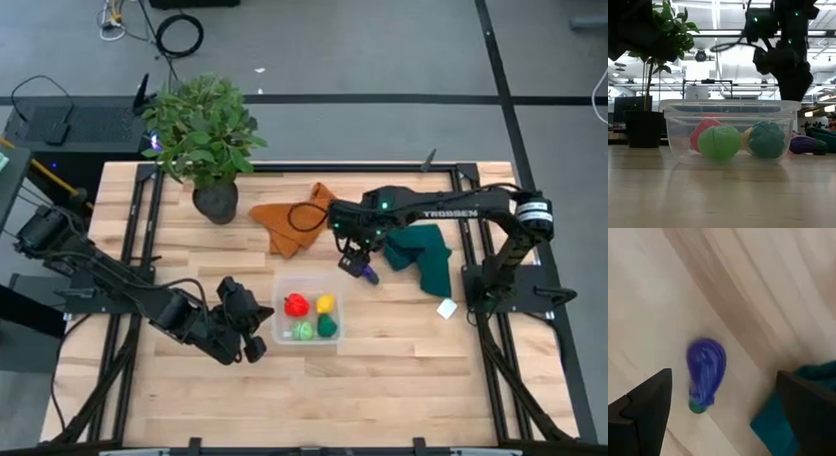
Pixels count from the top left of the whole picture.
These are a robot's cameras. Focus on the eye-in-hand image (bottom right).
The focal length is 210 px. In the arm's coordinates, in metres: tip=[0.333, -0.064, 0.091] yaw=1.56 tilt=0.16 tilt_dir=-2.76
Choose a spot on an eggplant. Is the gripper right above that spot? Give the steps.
Eggplant: at (705, 370)
Going straight down, the gripper lands at: (721, 348)
Gap right in the picture ≈ -0.014 m
Gap up in the picture ≈ -0.019 m
Picture right, in the arm's axes = (cos(yaw), sin(yaw)) = (cos(1.56), sin(1.56)) = (0.011, 1.000)
Picture up, in the arm's axes = (-sin(yaw), cos(yaw)) = (-1.000, 0.011)
Move = gap right * picture right + gap up * picture up = -0.014 * (0.011, 1.000) + (-0.019) * (-1.000, 0.011) = (0.019, -0.014) m
Goal = tip + move = (0.333, -0.064) + (0.019, -0.014) = (0.352, -0.078) m
Length of the move = sqrt(0.019^2 + (-0.014)^2) = 0.024 m
Lined up (within 0.02 m)? 0.024 >= 0.02, so no
